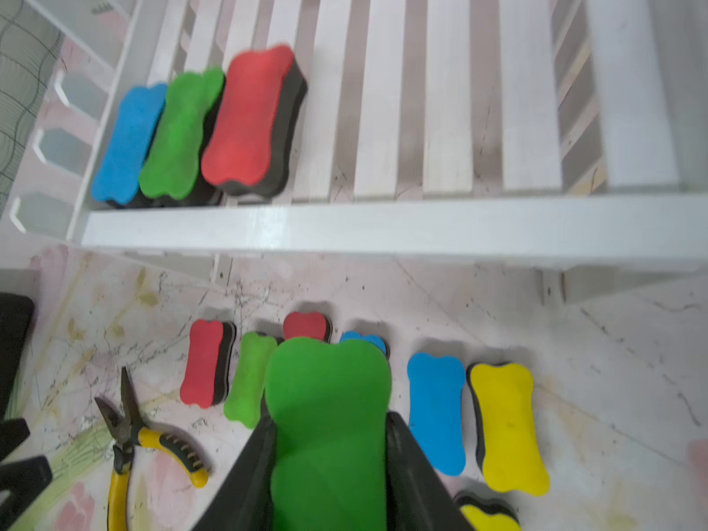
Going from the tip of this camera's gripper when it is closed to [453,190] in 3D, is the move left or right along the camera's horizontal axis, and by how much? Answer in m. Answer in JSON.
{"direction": "right", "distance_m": 0.048}

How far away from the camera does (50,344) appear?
0.336m

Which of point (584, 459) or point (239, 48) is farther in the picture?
point (584, 459)

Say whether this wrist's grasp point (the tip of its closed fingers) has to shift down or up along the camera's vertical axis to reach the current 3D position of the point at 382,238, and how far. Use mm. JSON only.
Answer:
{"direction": "up", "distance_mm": 59}

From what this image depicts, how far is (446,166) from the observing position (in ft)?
0.421

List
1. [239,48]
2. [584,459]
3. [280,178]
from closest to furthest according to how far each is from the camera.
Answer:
[280,178], [239,48], [584,459]

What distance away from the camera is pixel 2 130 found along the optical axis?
44.3cm

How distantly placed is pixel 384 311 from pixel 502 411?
0.333 ft

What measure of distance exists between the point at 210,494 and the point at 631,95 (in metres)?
0.365

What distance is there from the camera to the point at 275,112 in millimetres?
132

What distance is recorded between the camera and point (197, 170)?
0.447ft

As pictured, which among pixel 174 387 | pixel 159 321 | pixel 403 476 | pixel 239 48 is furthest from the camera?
pixel 159 321

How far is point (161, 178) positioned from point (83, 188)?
0.065m

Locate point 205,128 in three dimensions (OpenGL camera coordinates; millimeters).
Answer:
(-75, 64, -141)

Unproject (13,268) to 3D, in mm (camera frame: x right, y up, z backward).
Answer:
(-494, -5, -384)

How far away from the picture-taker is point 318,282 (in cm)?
27.5

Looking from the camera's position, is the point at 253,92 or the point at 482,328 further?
the point at 482,328

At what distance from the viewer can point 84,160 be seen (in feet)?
0.538

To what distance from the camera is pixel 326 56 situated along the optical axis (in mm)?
158

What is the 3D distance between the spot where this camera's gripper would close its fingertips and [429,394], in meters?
0.139

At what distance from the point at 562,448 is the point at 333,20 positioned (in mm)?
284

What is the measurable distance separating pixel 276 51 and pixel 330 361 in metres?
0.138

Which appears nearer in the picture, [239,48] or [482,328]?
[239,48]

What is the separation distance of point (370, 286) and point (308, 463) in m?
0.189

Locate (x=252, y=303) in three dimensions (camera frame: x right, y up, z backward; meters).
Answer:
(-0.102, -0.035, -0.286)

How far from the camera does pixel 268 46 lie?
0.560ft

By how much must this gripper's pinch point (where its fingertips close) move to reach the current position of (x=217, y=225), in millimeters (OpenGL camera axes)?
(-58, 67, -42)
